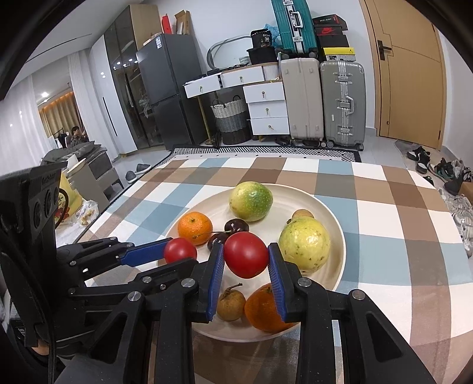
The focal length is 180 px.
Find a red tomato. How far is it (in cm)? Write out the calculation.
Position in the image: (245, 252)
Edges: (228, 237), (262, 271)
Apparent size = sqrt((262 - 228)^2 + (271 - 237)^2) = 48 px
Physical size ≈ 3.1 cm
Depth = focal length * physical size / apparent size = 180 * 3.1 / 48 = 11.6 cm
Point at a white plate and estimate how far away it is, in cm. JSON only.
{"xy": [289, 199], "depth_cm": 22.9}
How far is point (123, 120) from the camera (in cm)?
211.3
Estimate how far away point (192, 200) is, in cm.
30.4
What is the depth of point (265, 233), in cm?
20.9
